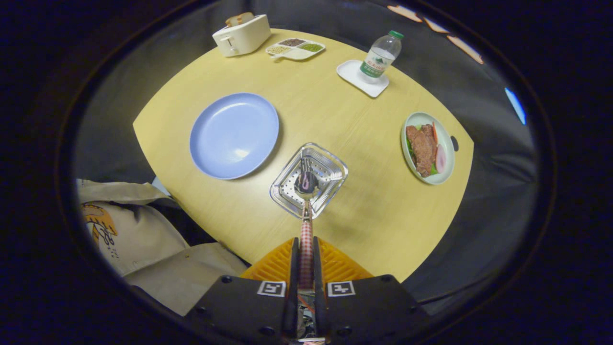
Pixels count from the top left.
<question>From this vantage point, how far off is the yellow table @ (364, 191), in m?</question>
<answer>0.314 m</answer>
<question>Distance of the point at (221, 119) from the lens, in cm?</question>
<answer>29.4 cm</answer>
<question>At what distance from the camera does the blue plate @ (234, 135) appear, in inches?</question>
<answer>11.8 in</answer>
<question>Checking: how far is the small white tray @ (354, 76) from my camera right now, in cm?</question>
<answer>32.1 cm</answer>
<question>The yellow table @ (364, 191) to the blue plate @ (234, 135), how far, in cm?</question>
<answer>30.9 cm</answer>
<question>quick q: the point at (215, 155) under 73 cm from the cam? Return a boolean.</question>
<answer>true</answer>
